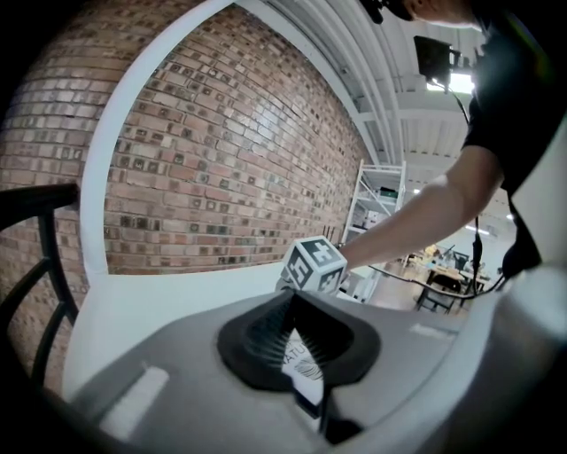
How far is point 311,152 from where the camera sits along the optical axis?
3.320ft

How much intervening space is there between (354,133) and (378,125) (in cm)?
54.9

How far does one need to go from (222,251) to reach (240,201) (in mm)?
294

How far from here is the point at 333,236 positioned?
164.6cm

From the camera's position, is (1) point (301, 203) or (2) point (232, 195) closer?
(2) point (232, 195)

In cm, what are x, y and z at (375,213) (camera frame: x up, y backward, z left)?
(22.9, -219.1, -165.5)

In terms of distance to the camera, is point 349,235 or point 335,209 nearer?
point 335,209

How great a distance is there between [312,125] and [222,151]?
797 mm

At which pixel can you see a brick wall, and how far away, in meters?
(221, 176), 0.610 meters

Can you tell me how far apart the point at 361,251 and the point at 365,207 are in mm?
2206

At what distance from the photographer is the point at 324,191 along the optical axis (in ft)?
4.153

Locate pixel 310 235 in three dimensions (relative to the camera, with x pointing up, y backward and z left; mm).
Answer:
(-95, -1271, -241)

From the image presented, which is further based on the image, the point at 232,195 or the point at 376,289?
the point at 376,289

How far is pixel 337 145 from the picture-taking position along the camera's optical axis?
1.273 m

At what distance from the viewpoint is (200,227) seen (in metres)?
0.591

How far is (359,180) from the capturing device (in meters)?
1.699

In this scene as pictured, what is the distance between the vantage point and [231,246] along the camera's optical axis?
72.6 cm

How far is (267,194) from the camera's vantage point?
825 mm
